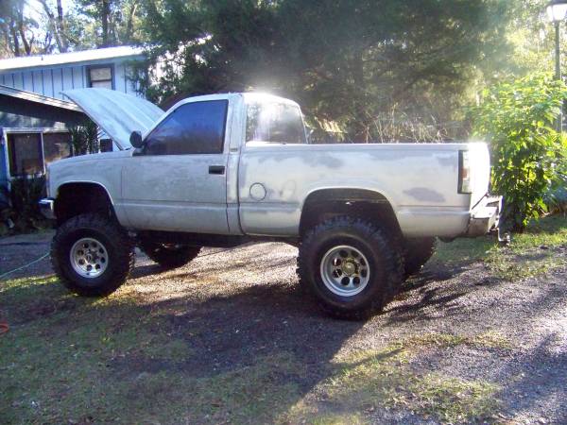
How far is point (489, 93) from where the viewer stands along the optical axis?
29.0 feet

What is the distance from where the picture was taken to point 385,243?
5324mm

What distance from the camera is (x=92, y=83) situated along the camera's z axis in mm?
16828

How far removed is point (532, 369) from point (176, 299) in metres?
3.64

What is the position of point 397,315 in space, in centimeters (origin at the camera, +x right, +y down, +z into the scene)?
(107, 97, 563)

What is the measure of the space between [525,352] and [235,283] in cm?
350

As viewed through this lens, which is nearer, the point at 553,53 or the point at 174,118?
the point at 174,118

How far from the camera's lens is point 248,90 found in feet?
39.6

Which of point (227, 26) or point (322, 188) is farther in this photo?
point (227, 26)

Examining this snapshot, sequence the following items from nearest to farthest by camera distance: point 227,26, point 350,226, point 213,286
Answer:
point 350,226 < point 213,286 < point 227,26

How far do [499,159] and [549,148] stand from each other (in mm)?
753

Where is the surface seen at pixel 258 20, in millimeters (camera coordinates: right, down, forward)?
(-474, -3643, 11398)

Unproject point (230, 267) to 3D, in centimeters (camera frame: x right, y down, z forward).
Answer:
(-71, 74, 802)

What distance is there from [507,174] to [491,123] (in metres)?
0.77

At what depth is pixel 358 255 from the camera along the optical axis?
5500mm

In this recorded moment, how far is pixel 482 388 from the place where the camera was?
3924 mm

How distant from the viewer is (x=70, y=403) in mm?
3975

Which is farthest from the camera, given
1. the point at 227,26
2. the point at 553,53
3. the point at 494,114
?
the point at 553,53

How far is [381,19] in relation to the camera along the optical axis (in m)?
10.9

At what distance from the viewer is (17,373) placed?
178 inches

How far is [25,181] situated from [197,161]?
7.99 meters

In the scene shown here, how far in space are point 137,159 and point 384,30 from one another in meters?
6.48

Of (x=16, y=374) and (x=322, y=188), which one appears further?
(x=322, y=188)
